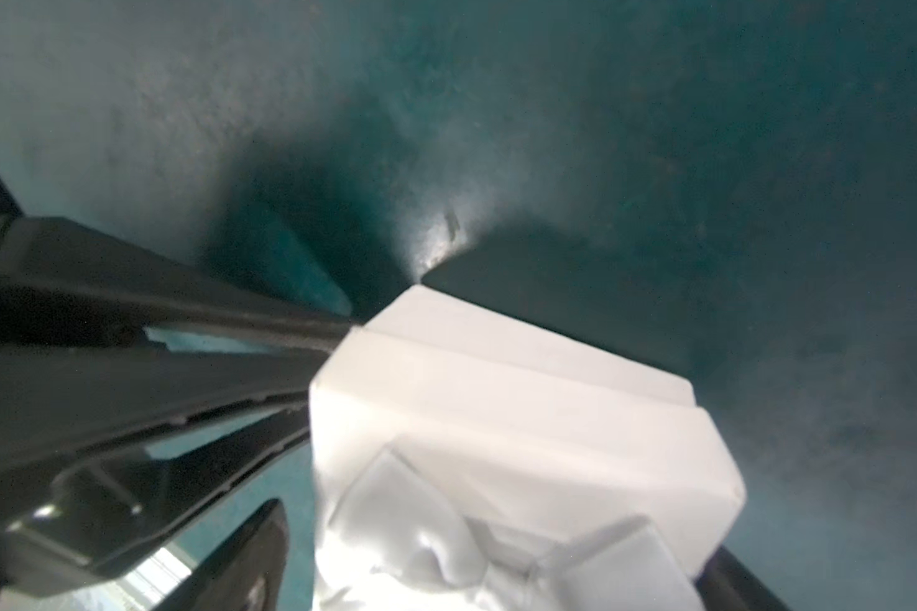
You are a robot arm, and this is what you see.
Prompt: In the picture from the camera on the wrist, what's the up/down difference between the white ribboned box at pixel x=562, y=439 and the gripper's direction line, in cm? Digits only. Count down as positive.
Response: -3.4

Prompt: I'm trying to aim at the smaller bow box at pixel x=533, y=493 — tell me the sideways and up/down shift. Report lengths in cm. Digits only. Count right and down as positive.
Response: [+1.2, -2.7]

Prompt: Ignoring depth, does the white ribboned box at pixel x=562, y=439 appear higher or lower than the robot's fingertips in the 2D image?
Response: higher

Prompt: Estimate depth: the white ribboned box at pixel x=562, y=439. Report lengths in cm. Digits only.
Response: 7.2

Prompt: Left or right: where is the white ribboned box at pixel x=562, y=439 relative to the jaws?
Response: right

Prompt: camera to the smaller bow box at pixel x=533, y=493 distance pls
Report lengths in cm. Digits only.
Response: 7.1

